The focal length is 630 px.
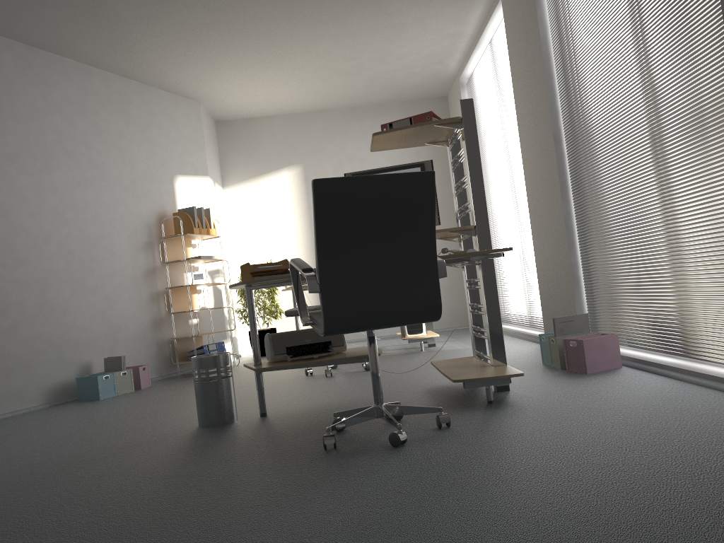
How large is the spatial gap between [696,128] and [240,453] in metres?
2.46

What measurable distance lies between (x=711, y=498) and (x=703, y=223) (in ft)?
5.47

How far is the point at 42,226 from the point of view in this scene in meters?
5.15

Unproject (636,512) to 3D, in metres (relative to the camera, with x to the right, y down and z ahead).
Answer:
(0.66, 0.58, 1.51)

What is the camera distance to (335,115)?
26.4 feet

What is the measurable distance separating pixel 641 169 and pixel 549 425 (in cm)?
166

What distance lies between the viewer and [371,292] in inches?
96.0

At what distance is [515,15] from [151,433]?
159 inches

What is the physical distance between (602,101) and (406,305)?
6.97 ft

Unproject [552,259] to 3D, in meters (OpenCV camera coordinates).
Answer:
(1.45, -0.09, 4.76)

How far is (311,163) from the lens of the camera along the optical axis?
26.3 ft

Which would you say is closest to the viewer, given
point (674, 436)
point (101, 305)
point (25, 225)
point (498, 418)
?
point (674, 436)

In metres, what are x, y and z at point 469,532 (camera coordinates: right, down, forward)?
(0.26, 0.63, 1.51)

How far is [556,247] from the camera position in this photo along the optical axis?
4637mm

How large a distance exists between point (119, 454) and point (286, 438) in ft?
2.60

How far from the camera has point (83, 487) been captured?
237 cm

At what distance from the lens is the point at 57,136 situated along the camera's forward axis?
5.39m

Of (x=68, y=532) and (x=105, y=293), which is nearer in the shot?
(x=68, y=532)

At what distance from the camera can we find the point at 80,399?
513 cm

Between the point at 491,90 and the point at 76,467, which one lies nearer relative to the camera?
the point at 76,467

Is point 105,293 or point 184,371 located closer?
point 105,293

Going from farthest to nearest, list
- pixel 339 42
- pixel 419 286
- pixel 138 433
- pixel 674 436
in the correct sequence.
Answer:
pixel 339 42
pixel 138 433
pixel 419 286
pixel 674 436

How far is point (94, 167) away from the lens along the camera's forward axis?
225 inches
